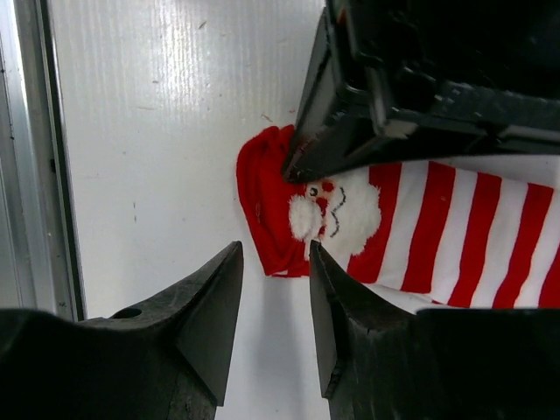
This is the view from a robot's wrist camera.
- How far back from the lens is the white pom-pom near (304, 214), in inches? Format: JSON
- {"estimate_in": 7.3}
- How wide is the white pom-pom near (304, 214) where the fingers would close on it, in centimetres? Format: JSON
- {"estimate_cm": 1.8}
